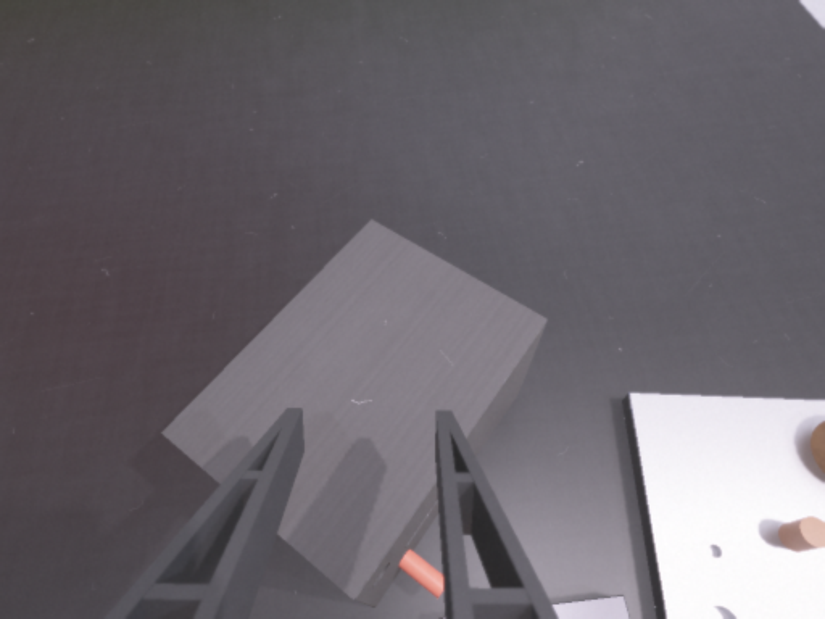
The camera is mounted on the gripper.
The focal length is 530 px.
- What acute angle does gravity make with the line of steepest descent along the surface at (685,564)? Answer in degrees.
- 90°
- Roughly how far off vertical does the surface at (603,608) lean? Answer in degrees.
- 90°
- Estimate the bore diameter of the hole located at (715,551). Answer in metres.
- 0.005 metres
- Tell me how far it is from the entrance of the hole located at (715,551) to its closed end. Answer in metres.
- 0.004 metres
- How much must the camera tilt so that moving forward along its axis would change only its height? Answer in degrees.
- 31°
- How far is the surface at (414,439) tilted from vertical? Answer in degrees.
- 90°
